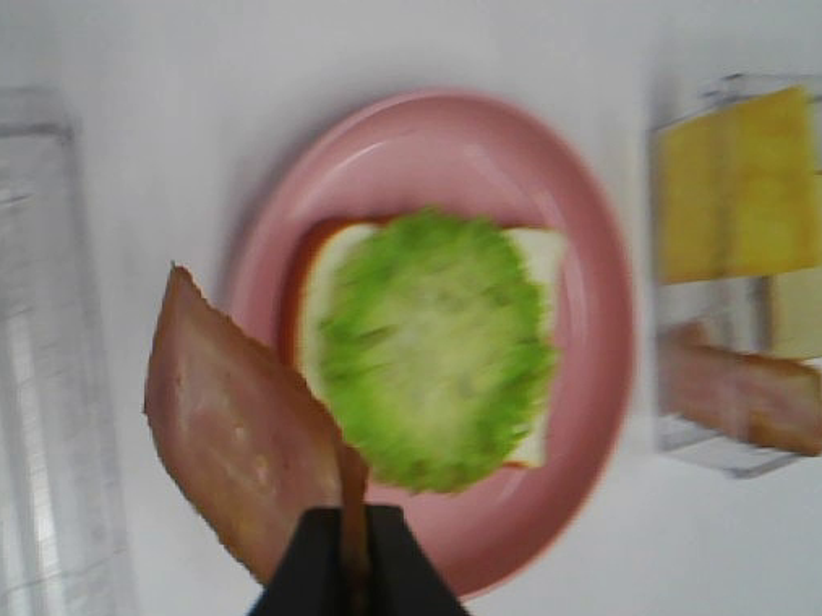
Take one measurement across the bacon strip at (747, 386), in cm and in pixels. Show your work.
Physical size ≈ 4.2 cm
Opposite edges: (731, 437), (758, 355)
Size in pixels = √((758 − 731)² + (437 − 355)²) = 86 px
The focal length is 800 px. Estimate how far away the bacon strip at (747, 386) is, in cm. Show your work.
Depth = focal length × physical size ÷ size in pixels = 800 × 4.2 ÷ 86 = 39.1 cm
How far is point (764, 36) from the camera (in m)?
0.474
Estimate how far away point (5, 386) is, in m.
0.275
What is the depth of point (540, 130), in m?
0.349
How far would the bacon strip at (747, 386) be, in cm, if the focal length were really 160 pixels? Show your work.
Depth = focal length × physical size ÷ size in pixels = 160 × 4.2 ÷ 86 = 7.8 cm
